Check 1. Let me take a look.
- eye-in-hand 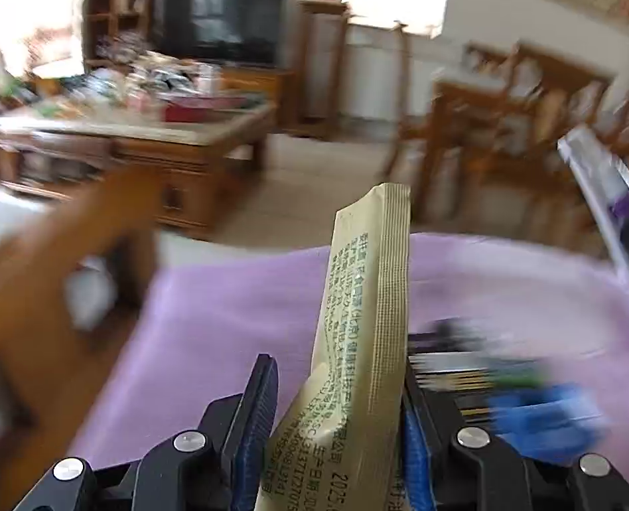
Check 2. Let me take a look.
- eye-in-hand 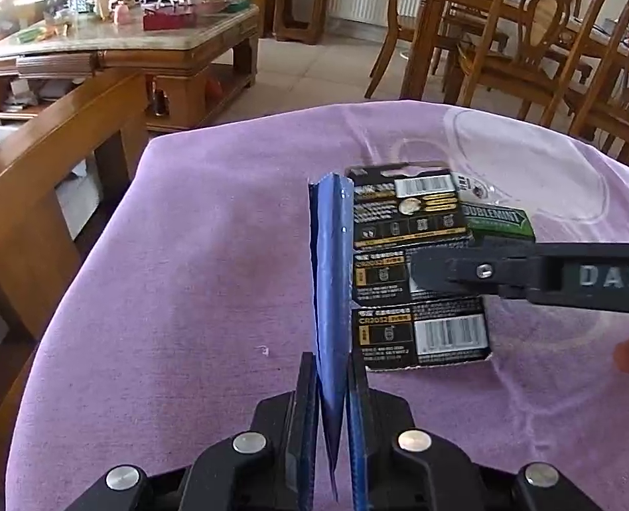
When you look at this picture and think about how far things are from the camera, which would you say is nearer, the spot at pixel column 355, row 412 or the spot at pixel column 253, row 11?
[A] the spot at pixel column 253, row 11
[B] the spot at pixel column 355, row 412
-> B
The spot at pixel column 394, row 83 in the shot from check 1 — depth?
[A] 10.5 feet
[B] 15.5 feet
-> A
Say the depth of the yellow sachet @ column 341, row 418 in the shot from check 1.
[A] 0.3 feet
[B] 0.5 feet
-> A
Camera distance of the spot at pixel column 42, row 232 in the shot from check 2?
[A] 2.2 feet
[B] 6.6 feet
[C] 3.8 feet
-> A
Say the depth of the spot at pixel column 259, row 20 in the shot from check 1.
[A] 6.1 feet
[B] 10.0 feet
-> B
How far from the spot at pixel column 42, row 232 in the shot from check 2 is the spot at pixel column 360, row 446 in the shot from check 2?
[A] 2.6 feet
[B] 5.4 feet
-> A
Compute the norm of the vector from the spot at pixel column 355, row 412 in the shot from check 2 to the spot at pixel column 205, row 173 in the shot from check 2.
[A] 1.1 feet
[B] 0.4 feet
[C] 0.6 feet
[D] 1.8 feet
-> C
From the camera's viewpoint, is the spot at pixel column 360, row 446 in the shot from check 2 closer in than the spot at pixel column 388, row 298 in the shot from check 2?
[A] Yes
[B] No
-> A
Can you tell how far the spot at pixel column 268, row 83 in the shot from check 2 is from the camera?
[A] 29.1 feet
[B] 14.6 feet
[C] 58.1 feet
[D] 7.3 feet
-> D
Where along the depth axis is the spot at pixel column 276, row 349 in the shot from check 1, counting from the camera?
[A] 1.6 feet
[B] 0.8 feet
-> B
